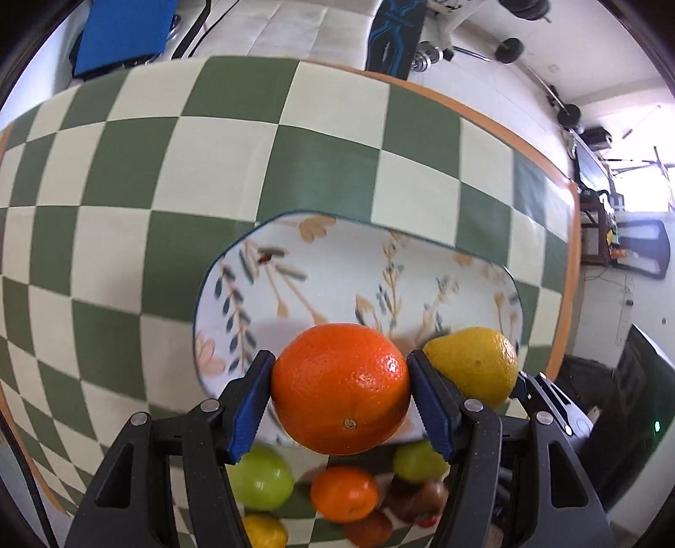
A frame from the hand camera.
[request] From where this photo was taken, how far away is the yellow fruit near [473, 367]?
[reply] 128 mm
[request] What's the camera depth reading for the kiwi near [426, 498]?
[reply] 176 mm
[request] distance from camera to the oblong floral plate near [338, 261]?
[reply] 164 mm
